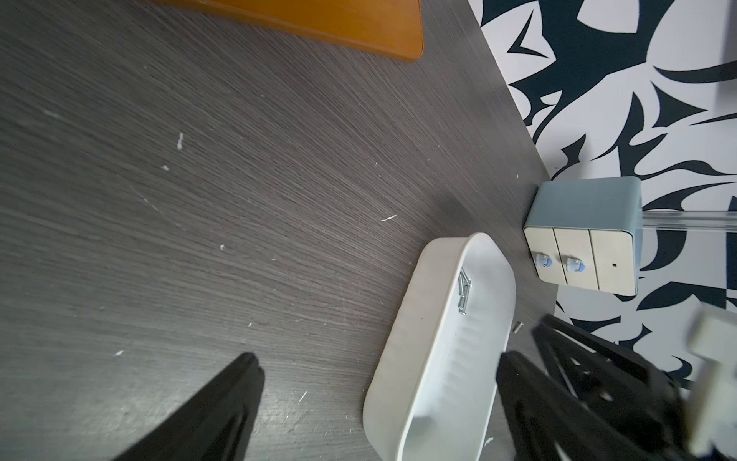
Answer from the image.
Is the white storage box located at [431, 392] sitting left or right of the fingertips?
Right.
How far into the scene is the white storage box located at [431, 392], counting from the camera? A rough figure will do.
34 cm.
